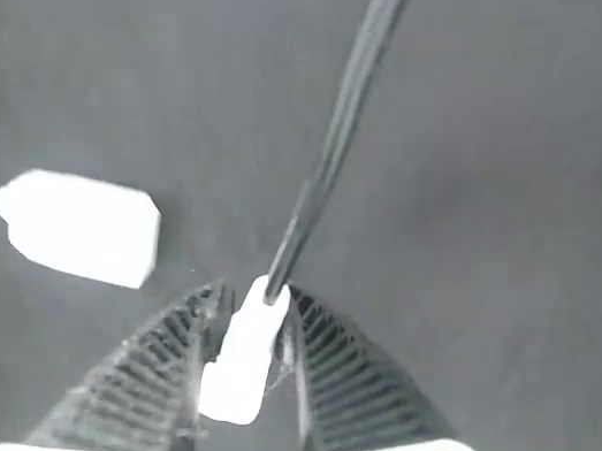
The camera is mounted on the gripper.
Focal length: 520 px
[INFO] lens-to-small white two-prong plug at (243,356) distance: 115 mm
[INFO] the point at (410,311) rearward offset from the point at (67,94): 35 mm
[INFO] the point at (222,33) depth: 173 mm
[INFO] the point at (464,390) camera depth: 234 mm
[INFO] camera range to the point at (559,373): 229 mm
